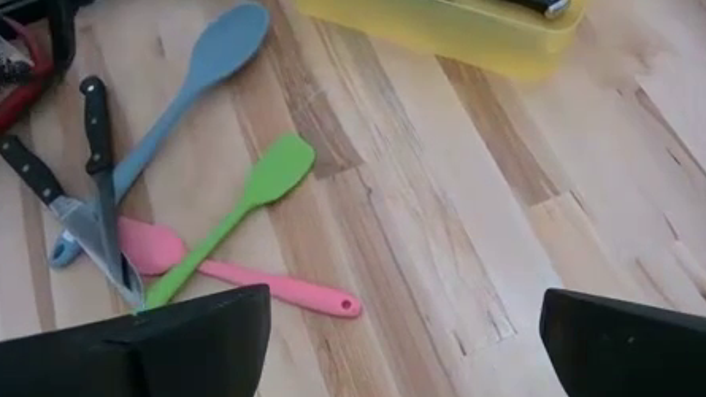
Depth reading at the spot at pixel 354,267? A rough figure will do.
~37 cm
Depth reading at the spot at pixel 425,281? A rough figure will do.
~36 cm
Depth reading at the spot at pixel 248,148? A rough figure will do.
~42 cm
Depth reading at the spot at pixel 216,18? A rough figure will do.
~49 cm
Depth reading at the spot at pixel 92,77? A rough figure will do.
~47 cm
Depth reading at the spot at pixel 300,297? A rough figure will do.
~36 cm
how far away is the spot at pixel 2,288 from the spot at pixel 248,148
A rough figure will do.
~22 cm
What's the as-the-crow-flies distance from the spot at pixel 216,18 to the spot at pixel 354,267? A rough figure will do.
~28 cm
